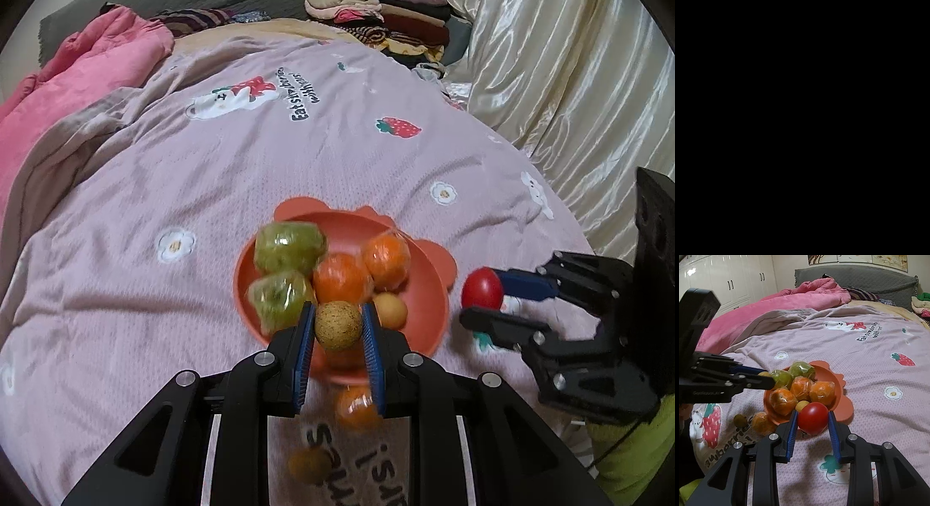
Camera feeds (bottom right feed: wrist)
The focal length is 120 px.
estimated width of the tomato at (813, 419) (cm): 2.9
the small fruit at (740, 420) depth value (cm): 17.6
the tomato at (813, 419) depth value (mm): 104
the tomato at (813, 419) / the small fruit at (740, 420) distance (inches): 5.8
